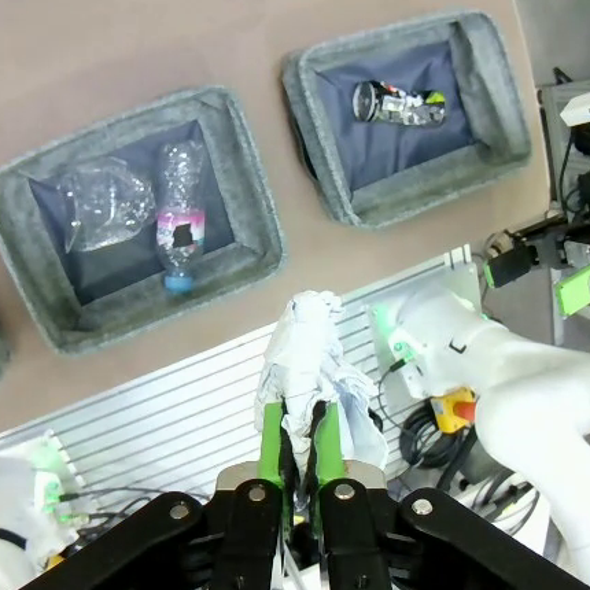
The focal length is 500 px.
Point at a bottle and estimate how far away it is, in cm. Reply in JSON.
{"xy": [180, 202], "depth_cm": 52.3}
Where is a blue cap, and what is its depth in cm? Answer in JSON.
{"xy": [177, 284], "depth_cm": 56.6}
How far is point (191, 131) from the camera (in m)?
0.544
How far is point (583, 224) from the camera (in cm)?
33.7
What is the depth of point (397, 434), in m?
0.976
